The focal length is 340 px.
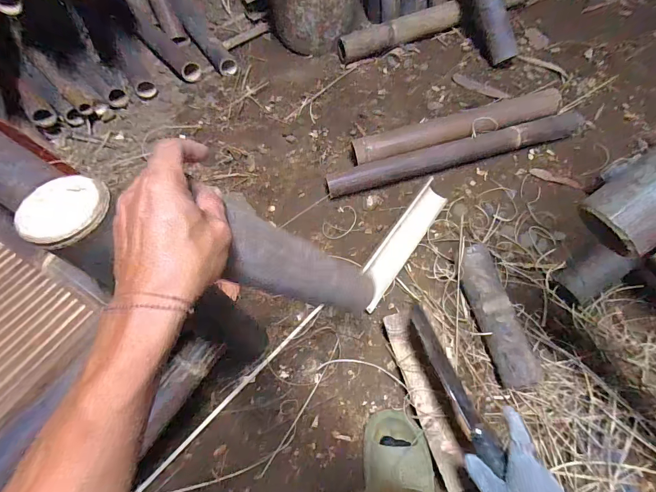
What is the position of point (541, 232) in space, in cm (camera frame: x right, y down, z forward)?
(49.3, -3.0, 75.2)

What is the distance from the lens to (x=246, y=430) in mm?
650

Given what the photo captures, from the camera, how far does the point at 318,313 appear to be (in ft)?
2.40

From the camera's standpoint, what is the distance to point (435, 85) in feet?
3.30

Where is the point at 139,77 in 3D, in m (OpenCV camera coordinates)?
(-0.585, -0.531, 1.115)

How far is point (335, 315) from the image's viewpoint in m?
0.73

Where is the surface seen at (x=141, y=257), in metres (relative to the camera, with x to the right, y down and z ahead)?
(-0.114, 0.007, 0.224)

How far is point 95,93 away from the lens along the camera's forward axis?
1068mm

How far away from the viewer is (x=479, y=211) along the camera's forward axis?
79.7 cm

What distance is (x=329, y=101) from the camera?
3.428 feet

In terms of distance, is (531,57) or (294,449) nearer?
(294,449)

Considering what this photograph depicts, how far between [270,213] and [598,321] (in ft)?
2.45

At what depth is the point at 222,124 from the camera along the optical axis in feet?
3.41

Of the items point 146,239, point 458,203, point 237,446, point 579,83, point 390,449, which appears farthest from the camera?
point 579,83

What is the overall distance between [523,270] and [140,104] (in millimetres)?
1158

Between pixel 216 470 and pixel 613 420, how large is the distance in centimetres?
68.6

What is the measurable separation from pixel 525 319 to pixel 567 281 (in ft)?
0.39

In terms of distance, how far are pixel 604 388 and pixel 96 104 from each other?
4.672ft

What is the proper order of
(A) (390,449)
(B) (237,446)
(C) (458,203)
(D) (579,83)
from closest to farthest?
(A) (390,449)
(B) (237,446)
(C) (458,203)
(D) (579,83)

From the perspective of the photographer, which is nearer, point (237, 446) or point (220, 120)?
point (237, 446)

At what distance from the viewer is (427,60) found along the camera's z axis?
1.06 m

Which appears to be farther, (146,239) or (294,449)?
(294,449)

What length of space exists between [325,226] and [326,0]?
0.68 meters
